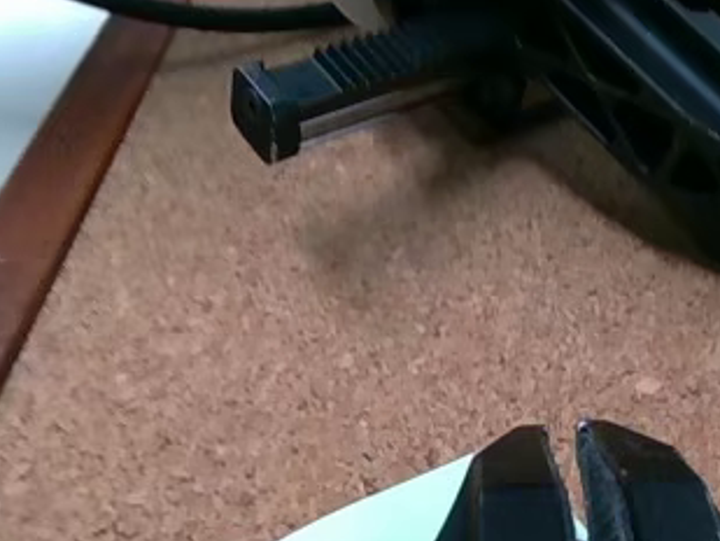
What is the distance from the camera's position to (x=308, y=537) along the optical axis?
112 millimetres

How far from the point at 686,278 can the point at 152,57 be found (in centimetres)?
14.0

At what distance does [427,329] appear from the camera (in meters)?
0.141

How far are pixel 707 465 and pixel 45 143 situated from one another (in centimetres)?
14.7

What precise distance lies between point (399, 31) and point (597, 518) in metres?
0.097

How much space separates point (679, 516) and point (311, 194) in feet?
0.370

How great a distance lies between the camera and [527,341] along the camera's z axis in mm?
135

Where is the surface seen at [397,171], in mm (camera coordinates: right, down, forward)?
(8, -19, 177)

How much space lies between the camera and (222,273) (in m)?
0.158

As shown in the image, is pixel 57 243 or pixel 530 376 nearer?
pixel 530 376

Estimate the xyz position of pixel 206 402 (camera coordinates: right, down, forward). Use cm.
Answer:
(-2.2, 1.9, 13.5)

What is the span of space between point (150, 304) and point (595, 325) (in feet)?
0.236

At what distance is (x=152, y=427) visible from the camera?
132 millimetres

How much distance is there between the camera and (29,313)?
0.156 metres

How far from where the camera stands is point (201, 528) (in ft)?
0.383

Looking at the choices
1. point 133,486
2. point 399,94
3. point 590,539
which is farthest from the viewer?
point 399,94

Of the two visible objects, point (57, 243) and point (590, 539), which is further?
point (57, 243)

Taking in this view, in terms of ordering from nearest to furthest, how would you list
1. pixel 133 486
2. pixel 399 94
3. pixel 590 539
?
pixel 590 539
pixel 133 486
pixel 399 94

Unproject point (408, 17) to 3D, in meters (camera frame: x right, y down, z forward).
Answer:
(0.009, -0.044, 0.167)

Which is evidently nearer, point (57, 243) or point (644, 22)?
point (644, 22)

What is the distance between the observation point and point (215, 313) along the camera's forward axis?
0.151 metres

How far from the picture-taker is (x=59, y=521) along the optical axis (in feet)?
0.397

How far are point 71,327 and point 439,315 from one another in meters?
0.059
